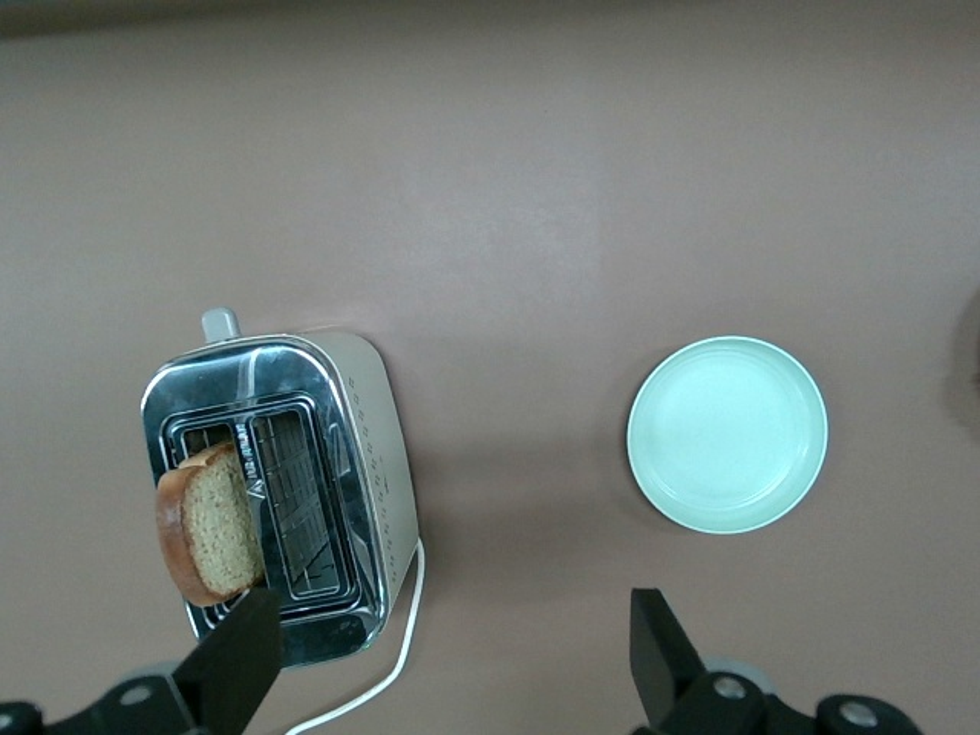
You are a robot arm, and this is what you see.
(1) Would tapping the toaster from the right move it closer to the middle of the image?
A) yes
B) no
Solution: B
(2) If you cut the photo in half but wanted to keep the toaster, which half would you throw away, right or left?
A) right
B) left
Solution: A
